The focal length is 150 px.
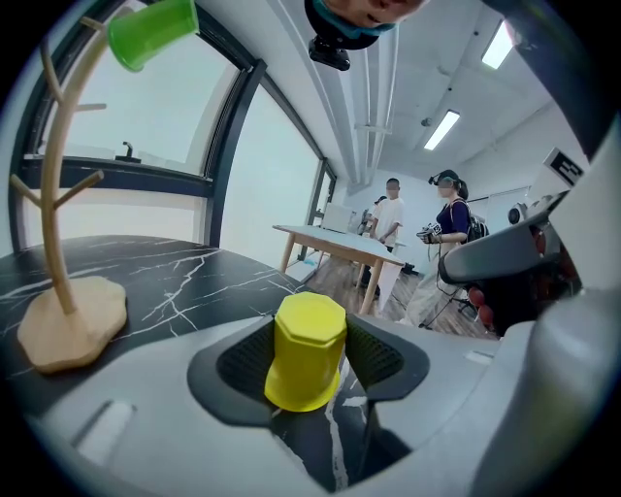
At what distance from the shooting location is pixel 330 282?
212.6cm

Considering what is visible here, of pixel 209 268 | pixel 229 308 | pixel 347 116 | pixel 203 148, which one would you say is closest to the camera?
pixel 229 308

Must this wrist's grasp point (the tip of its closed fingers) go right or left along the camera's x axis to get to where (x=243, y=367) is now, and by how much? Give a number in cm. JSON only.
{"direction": "left", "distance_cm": 4.7}

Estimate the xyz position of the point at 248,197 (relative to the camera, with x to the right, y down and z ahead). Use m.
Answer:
(-0.460, -0.360, 1.042)

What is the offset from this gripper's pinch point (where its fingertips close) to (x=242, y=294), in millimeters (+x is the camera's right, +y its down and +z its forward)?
(-114, 25, 102)

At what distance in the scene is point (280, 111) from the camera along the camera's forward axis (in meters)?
0.99

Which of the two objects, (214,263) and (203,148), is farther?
(203,148)

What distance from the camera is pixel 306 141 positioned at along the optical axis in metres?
1.56

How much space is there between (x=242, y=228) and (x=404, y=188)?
3.97m

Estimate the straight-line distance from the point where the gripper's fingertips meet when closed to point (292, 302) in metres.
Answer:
0.02

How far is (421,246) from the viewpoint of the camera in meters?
3.28

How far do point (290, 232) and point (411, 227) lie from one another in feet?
12.21

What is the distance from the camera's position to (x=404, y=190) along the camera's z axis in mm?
3323

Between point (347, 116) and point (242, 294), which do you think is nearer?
point (242, 294)

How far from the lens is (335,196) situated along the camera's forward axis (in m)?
3.12

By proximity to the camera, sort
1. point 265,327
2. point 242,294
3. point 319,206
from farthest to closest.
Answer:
point 319,206
point 242,294
point 265,327

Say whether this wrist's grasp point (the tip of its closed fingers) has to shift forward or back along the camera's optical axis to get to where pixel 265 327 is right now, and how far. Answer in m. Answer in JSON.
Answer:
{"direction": "back", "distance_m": 0.020}

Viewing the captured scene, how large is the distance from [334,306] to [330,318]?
1.2cm

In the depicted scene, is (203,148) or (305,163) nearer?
(203,148)

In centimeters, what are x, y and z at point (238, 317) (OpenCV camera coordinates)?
(-9.0, 9.2, 16.3)

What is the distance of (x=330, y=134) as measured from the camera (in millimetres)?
1397

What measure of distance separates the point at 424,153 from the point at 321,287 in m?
4.32

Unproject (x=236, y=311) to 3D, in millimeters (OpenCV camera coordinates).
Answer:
(-97, 88, 174)

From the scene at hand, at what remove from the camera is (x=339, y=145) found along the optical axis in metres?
1.63

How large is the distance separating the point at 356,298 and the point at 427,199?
132.87 inches

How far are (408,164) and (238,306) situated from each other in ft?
15.15

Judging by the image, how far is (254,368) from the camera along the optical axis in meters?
0.08
